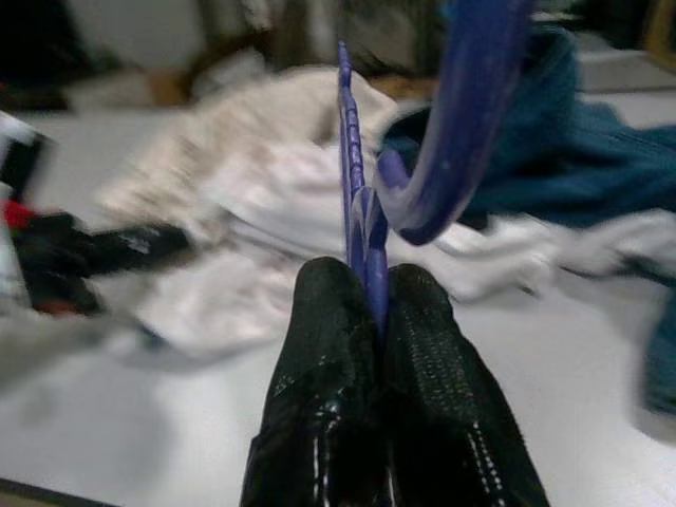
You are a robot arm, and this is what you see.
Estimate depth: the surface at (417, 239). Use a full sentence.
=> The depth of the surface at (417, 239) is 60 mm.
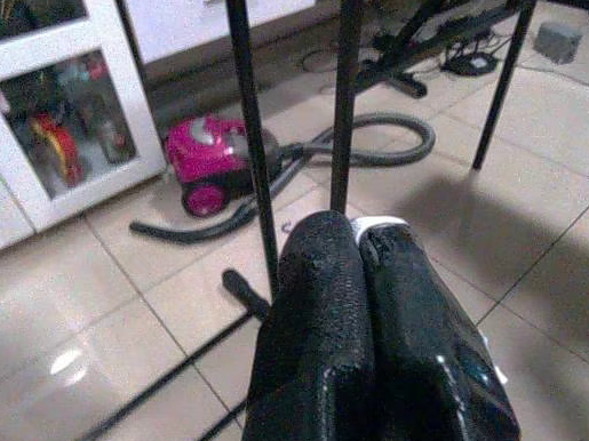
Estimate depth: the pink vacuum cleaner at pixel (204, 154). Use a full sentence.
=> The depth of the pink vacuum cleaner at pixel (204, 154) is 1086 mm.
